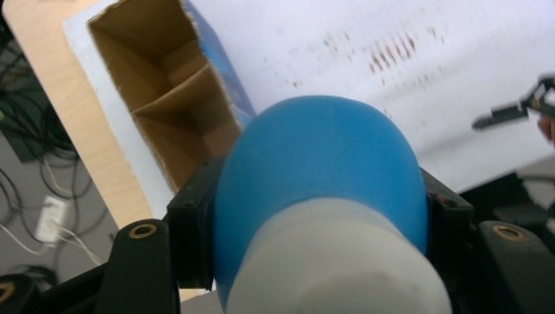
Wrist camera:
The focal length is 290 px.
**What is the distance between the camera and pixel [410, 60] in cm?**
Approximately 42.1 cm.

**What is the distance between the camera and pixel [79, 79] in cm?**
Approximately 47.5 cm.

**What is the distance between the camera and pixel [29, 139] in cm?**
Approximately 115.8 cm.

**What is the distance between the camera and pixel [481, 63] in cm?**
Approximately 41.6 cm.

**What is the distance between the camera and pixel [125, 285] in cm?**
Approximately 5.3 cm.

**What is the distance between the camera and pixel [457, 77] in cm?**
Approximately 42.1 cm.

**How far away from the viewer does pixel [37, 152] sit in cm?**
I'd say 116.7 cm.

**Work out how far pixel [125, 285] is from pixel [79, 79]. (Unit: cm)**
That's roughly 54.5 cm.

